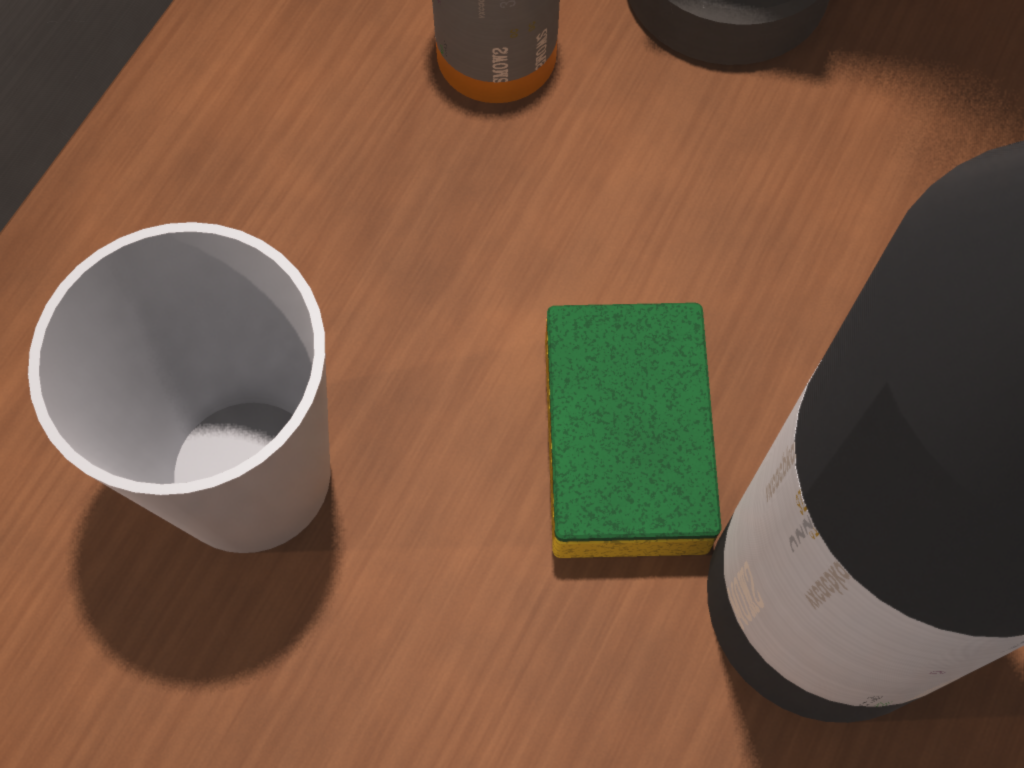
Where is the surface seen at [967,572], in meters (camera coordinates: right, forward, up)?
(0.094, 0.271, -0.039)

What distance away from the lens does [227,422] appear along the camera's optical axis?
490 mm

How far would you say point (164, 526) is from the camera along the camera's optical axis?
0.479 m

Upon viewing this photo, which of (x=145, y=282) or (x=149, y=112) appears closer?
(x=145, y=282)

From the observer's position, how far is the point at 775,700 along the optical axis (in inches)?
17.79

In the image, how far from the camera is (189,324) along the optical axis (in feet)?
1.440

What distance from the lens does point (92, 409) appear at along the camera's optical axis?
413mm

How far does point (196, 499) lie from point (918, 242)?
21.5cm

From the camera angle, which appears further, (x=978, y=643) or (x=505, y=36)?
(x=505, y=36)

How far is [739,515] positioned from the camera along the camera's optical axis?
41.2 centimetres

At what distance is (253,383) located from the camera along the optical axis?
47.9cm

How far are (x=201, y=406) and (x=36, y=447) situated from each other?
6.5cm

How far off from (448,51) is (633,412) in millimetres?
170

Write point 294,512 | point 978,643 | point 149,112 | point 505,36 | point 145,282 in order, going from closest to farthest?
point 978,643 < point 145,282 < point 294,512 < point 505,36 < point 149,112

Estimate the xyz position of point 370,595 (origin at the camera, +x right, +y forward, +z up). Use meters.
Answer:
(-0.050, 0.470, -0.075)

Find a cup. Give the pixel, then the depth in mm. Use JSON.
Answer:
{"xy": [191, 382], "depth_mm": 467}

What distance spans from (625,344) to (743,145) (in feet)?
0.388

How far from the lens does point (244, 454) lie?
19.10 inches
